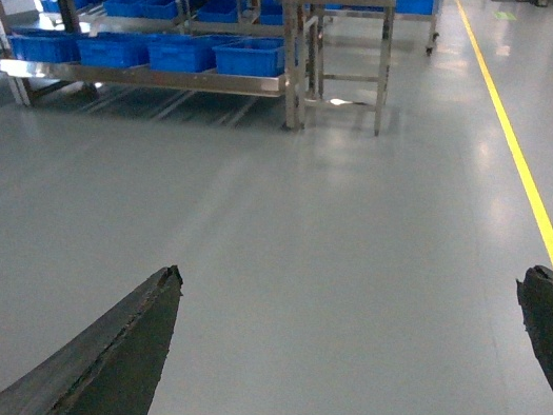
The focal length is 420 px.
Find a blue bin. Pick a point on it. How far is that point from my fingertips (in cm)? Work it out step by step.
Where the fingertips would meet: pixel (346, 280), depth ≈ 10.1 cm
Blue bin: pixel (254, 56), depth ≈ 235.0 cm
Forward = object depth - fingertip depth = 235.0 - 10.1 = 224.9 cm
Right of the fingertips ≈ -31.2 cm
Down from the fingertips ≈ -74.0 cm
Distance = √(forward² + right² + down²) = √(224.9² + (-31.2)² + (-74.0)²) = 238.8 cm
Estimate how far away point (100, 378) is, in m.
0.07
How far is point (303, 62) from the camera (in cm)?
246.8
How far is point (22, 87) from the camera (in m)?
2.89
